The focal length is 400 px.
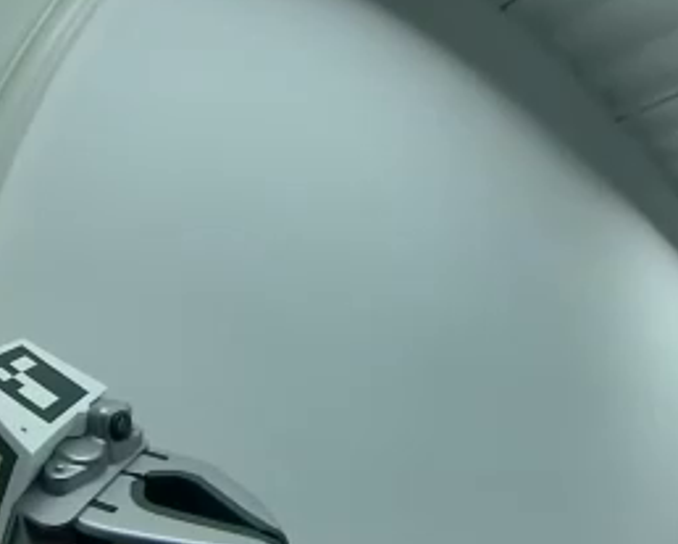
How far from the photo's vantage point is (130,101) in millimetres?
700

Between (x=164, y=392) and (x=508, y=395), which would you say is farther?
(x=508, y=395)

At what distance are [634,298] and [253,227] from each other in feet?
4.47

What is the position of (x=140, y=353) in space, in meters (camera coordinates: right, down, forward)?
(-0.311, 0.112, 0.605)

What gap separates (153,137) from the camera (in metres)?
0.70

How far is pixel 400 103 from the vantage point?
3.094 ft

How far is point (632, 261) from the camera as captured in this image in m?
1.29

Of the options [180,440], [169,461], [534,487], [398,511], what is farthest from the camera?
[534,487]

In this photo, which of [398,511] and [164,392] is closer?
[164,392]

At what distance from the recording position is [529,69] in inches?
48.56

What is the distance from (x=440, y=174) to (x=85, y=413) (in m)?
0.88

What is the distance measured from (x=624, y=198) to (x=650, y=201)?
0.30 meters

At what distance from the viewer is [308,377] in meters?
0.69

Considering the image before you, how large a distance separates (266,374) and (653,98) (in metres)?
1.79

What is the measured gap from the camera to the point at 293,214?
0.77 meters

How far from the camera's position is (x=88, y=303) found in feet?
1.95

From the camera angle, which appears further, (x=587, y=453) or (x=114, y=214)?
(x=587, y=453)

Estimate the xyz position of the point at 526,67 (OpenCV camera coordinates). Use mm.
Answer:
(581, -721, 1234)

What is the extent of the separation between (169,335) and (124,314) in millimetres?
76

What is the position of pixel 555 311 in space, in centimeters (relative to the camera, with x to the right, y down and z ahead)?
(60.8, 8.9, 101.7)

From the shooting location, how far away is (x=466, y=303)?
2.896 ft

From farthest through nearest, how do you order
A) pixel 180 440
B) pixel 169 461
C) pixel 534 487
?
pixel 534 487 → pixel 180 440 → pixel 169 461

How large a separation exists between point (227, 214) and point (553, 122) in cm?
109.5
